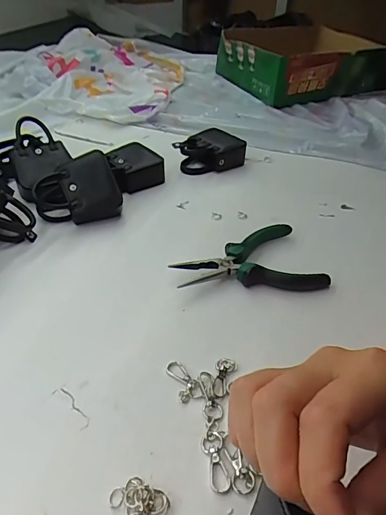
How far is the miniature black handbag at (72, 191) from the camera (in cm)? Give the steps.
Opposite edges: (37, 212), (115, 178)
Physical span across the line of sight ≈ 10.1 cm
Span in the image = √((115 - 37)² + (212 - 178)²) = 85 px
Focal length ≈ 400 px
Depth = focal length · physical span / span in the image = 400 · 10.1 / 85 = 47.5 cm
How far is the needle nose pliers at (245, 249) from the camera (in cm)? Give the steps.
Opposite edges: (177, 287), (329, 286)
Physical span across the line of sight ≈ 15.9 cm
Span in the image = √((329 - 177)² + (287 - 286)²) = 152 px
Depth = focal length · physical span / span in the image = 400 · 15.9 / 152 = 41.8 cm
